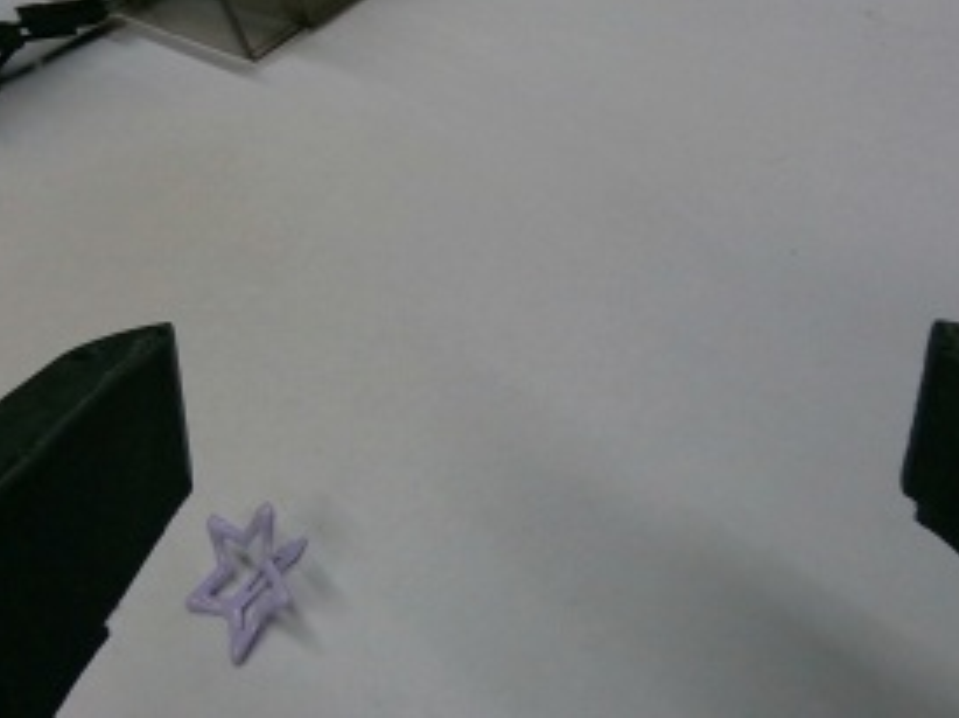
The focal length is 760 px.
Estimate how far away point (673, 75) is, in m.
0.24
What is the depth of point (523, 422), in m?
0.17
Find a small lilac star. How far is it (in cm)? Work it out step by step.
Pixel: (260, 597)
Endpoints: (231, 633), (264, 504)
Size in pixels = √((264 − 231)² + (633 − 504)²) = 133 px
Physical size ≈ 2.6 cm
Distance = focal length × physical size ÷ size in pixels = 760 × 2.6 ÷ 133 = 14.9 cm
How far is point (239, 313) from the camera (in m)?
0.21
